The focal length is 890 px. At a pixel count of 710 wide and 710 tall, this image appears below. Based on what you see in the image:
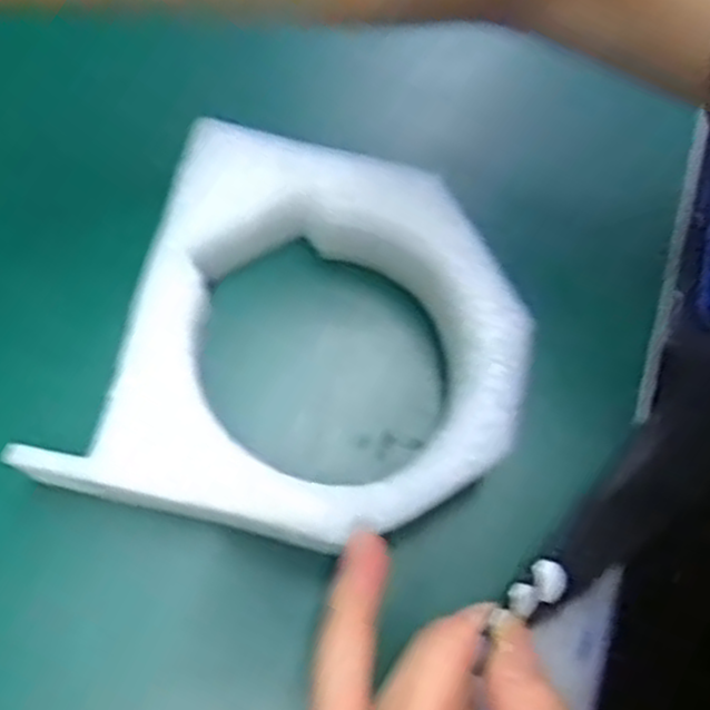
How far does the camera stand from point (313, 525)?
253 mm

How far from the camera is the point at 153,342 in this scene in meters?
0.265

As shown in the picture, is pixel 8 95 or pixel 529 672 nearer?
pixel 529 672

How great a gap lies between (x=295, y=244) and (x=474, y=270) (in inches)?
2.73

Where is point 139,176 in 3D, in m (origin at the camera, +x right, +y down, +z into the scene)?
(-0.084, -0.070, 0.341)

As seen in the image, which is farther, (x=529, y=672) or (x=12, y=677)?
(x=12, y=677)

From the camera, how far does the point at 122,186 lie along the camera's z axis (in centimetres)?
34.2

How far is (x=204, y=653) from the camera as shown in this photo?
1.155ft

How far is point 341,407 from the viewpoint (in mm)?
306

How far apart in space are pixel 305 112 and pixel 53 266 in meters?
0.119

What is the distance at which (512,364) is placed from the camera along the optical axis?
0.271m

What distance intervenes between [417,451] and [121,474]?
9.9 cm

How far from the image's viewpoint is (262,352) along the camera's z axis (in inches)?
12.30

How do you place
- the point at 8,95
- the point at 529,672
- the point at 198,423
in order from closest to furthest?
the point at 529,672 → the point at 198,423 → the point at 8,95

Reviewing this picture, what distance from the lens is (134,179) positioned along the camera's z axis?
1.120ft

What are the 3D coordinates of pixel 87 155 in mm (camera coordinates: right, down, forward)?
(-104, -77, 335)

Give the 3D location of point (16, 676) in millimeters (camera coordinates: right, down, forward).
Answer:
(-130, 123, 331)

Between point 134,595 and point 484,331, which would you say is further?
point 134,595

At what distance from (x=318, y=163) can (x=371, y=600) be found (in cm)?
13.9

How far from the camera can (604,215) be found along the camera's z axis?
1.045 ft

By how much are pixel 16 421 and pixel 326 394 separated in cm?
13.8

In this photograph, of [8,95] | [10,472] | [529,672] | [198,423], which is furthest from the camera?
[10,472]

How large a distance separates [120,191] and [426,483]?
0.571 ft
